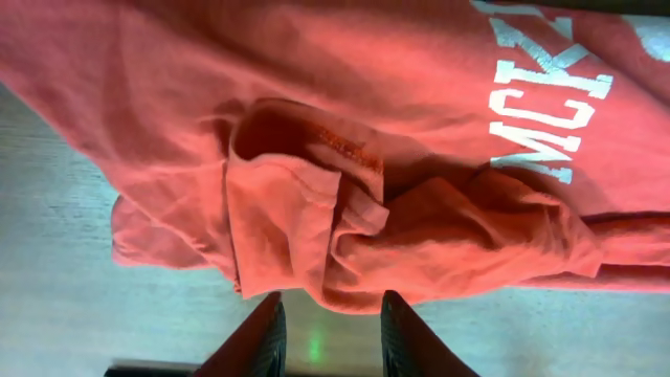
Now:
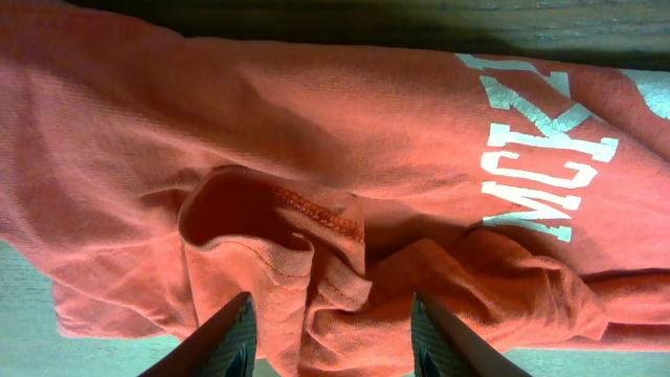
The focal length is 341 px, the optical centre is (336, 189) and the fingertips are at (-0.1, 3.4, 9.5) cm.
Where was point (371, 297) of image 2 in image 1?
[387, 225]
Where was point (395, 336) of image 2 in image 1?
[408, 258]
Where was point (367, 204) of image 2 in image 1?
[386, 142]
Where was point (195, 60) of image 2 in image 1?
[244, 1]
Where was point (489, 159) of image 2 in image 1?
[496, 98]
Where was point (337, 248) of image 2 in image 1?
[359, 179]
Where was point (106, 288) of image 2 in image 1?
[161, 211]
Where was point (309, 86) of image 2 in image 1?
[341, 25]
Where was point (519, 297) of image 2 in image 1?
[520, 228]
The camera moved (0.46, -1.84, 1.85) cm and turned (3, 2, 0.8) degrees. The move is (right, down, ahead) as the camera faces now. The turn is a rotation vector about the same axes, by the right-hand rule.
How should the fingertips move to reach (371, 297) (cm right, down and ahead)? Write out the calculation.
Same point in image 1: (387, 225)
Lens distortion: small
Without the rotation = (387, 225) rotated by (-3, -2, -0.8) degrees = (376, 242)
Parallax in y = 242 - 297 = -55 px
Pixels from centre = 242 - 189 = 53 px
Depth = (focal length * move down - pixels from centre * move ahead) / parallax = (341 * (-1.84) - 53 * 1.85) / (-55) = (-627.44 - 98.05) / (-55) = -725.49 / (-55) = 13.2 cm
Right of the camera = (x - centre x) * depth / focal length = (371 - 336) * 13.2 / 341 = 1.4 cm
Down from the camera = (y - centre y) * depth / focal length = (297 - 189) * 13.2 / 341 = 4.2 cm
From the fingertips = (right, down, depth) - fingertips = (1.4, 4.2, 13.2) - (-0.1, 3.4, 9.5) = (1.5, 0.8, 3.7) cm
Would the fingertips close on that exact spot? no
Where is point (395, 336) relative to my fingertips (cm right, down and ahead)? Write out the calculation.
Same point in image 1: (408, 258)
Lens distortion: small
Without the rotation = (408, 258) rotated by (-3, -2, -0.8) degrees = (398, 275)
Parallax in y = 275 - 336 = -61 px
Pixels from centre = 275 - 189 = 86 px
Depth = (focal length * move down - pixels from centre * move ahead) / parallax = (341 * (-1.84) - 86 * 1.85) / (-61) = (-627.44 - 159.1) / (-61) = -786.54 / (-61) = 12.9 cm
Right of the camera = (x - centre x) * depth / focal length = (395 - 336) * 12.9 / 341 = 2.2 cm
Down from the camera = (y - centre y) * depth / focal length = (336 - 189) * 12.9 / 341 = 5.6 cm
From the fingertips = (right, down, depth) - fingertips = (2.2, 5.6, 12.9) - (-0.1, 3.4, 9.5) = (2.3, 2.2, 3.4) cm
Would the fingertips close on that exact spot? no
